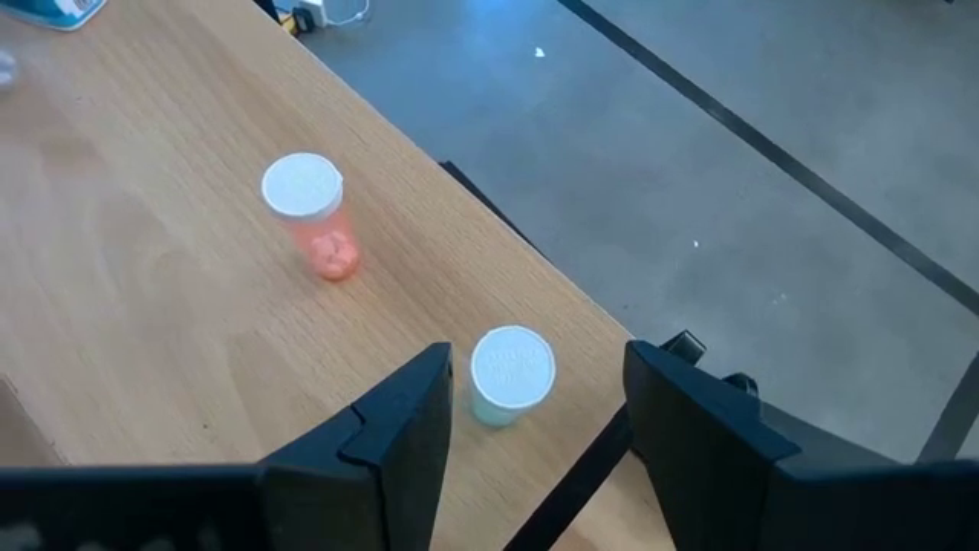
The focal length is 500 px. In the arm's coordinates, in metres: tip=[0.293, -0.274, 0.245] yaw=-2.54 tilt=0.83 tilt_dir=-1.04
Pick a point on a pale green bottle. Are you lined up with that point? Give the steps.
Pale green bottle: at (510, 375)
Where the gripper would land if it went straight down: (522, 405)
Gap right in the image ~ -0.004 m
Gap up in the image ~ 0.009 m
Image right, in the arm's axes = (cos(yaw), sin(yaw)) = (cos(-2.54), sin(-2.54)) = (-0.824, -0.566)
Image up, in the arm's axes = (-sin(yaw), cos(yaw)) = (0.566, -0.824)
Move = gap right * image right + gap up * image up = -0.004 * (-0.824, -0.566) + 0.009 * (0.566, -0.824) = (0.008, -0.005) m
Goal = tip + move = (0.293, -0.274) + (0.008, -0.005) = (0.301, -0.279) m
Length of the move = sqrt(0.008**2 + (-0.005)**2) = 0.009 m
Lined up (within 0.02 m)? 0.009 < 0.02, so yes
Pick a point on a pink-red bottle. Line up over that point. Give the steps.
Pink-red bottle: at (312, 215)
Where the gripper would land if it went straight down: (522, 405)
Gap right in the image ~ -0.072 m
Gap up in the image ~ 0.061 m
Image right, in the arm's axes = (cos(yaw), sin(yaw)) = (cos(-2.54), sin(-2.54)) = (-0.824, -0.566)
Image up, in the arm's axes = (-sin(yaw), cos(yaw)) = (0.566, -0.824)
Move = gap right * image right + gap up * image up = -0.072 * (-0.824, -0.566) + 0.061 * (0.566, -0.824) = (0.094, -0.010) m
Goal = tip + move = (0.293, -0.274) + (0.094, -0.010) = (0.387, -0.284) m
Length of the move = sqrt(0.094**2 + (-0.010)**2) = 0.095 m
Already lined up (within 0.02 m)? 0.095 >= 0.02, so no
